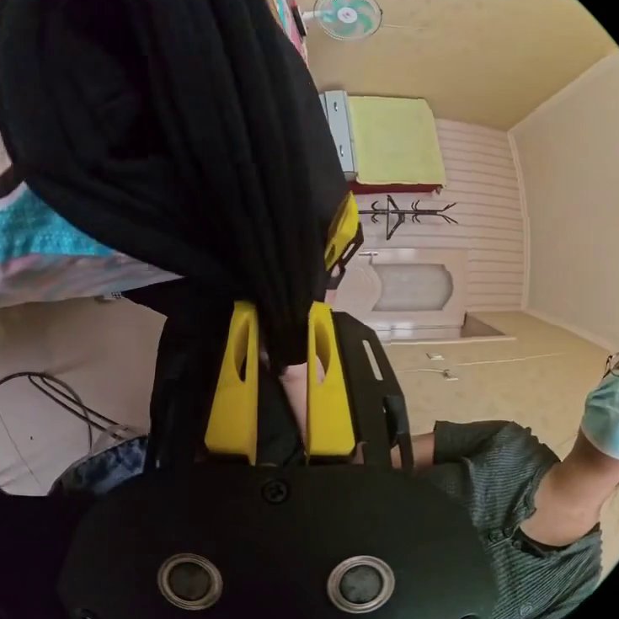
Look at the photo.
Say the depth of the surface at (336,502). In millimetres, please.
44
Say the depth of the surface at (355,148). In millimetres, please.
2097
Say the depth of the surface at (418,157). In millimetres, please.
2084
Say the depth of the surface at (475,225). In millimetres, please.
2445
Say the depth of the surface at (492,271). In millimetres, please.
2555
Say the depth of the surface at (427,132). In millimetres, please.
1992
